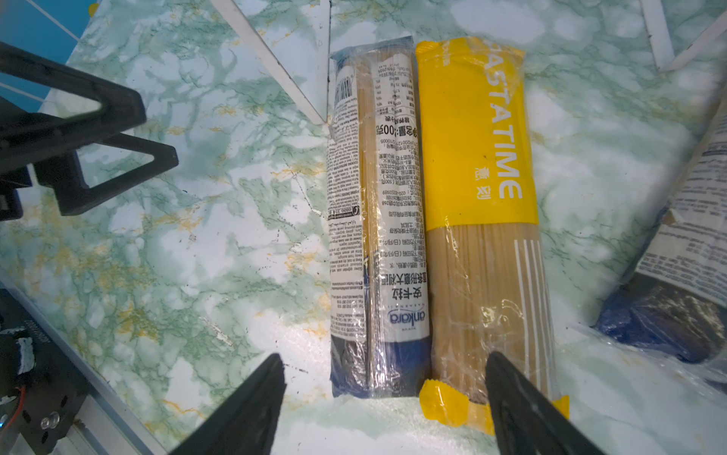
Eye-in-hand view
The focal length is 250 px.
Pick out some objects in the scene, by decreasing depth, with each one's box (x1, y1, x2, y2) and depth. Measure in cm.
1. blue white pasta package: [327, 37, 431, 398], 17.3 cm
2. yellow pasta package: [417, 37, 560, 433], 16.1 cm

